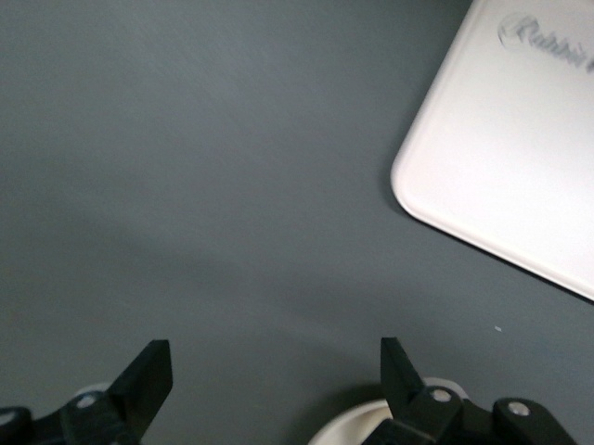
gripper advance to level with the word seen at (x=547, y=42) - 0.142 m
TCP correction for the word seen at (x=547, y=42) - 0.209 m right and 0.199 m up
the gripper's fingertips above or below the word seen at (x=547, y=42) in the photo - below
